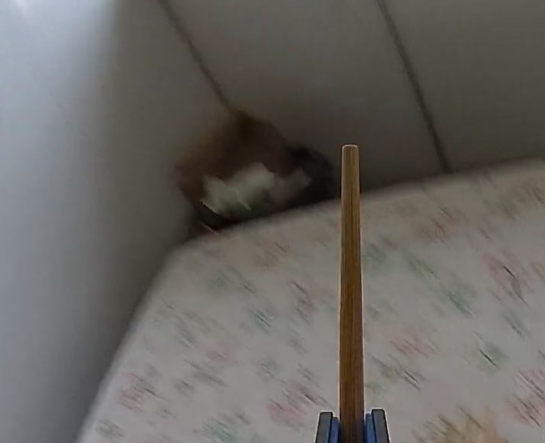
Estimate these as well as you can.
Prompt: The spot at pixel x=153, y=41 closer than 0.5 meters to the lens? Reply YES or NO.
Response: NO

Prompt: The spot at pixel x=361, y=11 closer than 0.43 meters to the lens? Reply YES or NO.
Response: NO

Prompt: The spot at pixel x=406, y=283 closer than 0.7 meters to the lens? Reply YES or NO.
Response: YES

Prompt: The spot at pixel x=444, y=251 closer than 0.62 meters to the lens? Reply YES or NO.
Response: YES

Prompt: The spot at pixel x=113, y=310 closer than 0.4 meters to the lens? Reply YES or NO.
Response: NO

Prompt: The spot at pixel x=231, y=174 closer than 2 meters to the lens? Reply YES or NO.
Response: YES

